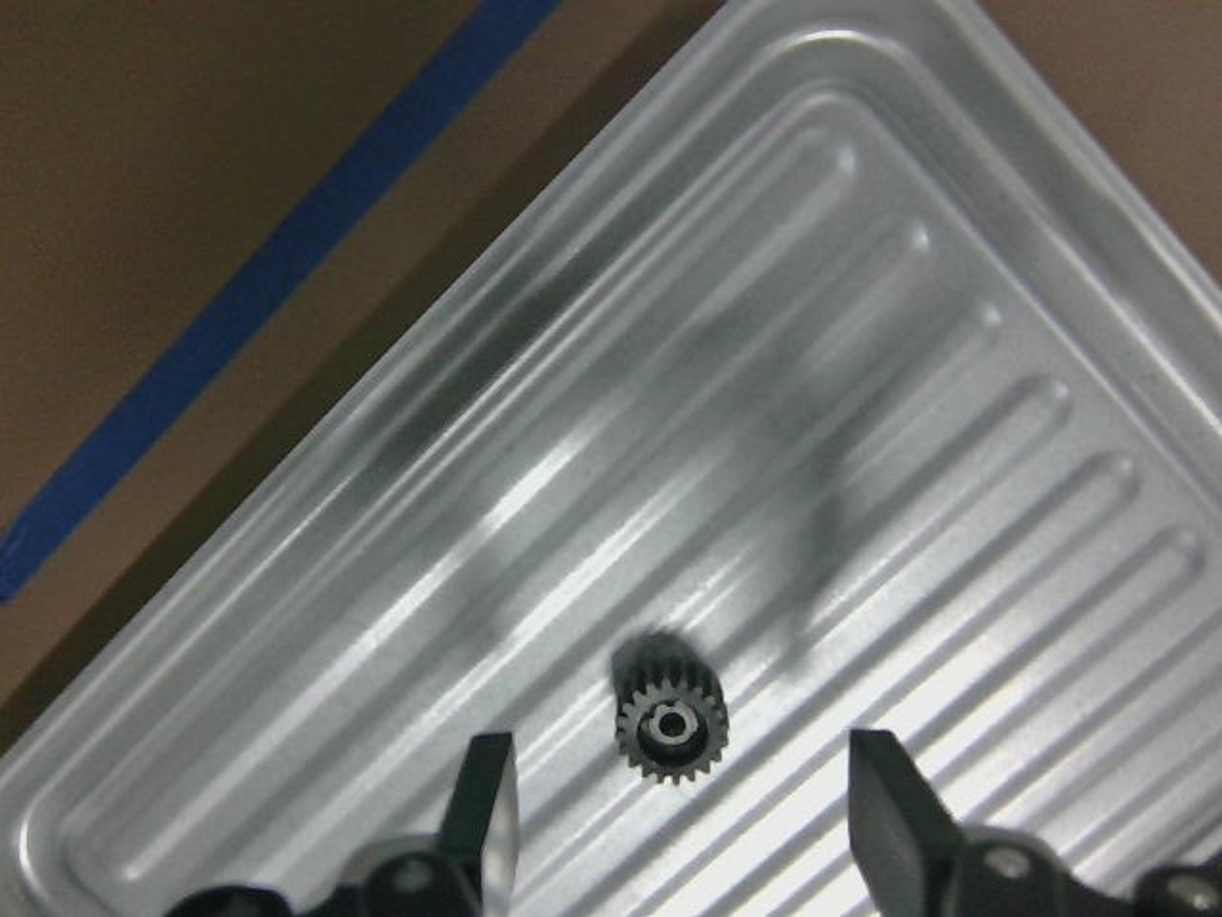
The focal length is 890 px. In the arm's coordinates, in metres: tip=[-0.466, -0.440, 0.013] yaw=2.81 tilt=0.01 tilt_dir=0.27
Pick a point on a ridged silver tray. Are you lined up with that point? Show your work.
Ridged silver tray: at (917, 289)
Where the gripper would land: (676, 751)
Gap right in the picture ~ 0.048 m
Gap up in the picture ~ 0.086 m
Picture right, in the arm's axes = (cos(yaw), sin(yaw)) = (cos(2.81), sin(2.81)) = (-0.946, 0.326)
Picture up, in the arm's axes = (-sin(yaw), cos(yaw)) = (-0.326, -0.946)
Move = gap right * picture right + gap up * picture up = 0.048 * (-0.946, 0.326) + 0.086 * (-0.326, -0.946) = (-0.073, -0.066) m
New position = tip + move = (-0.466, -0.440) + (-0.073, -0.066) = (-0.539, -0.506) m
Length of the move = sqrt((-0.073)**2 + (-0.066)**2) = 0.098 m
Lined up (within 0.02 m)? 0.098 >= 0.02, so no
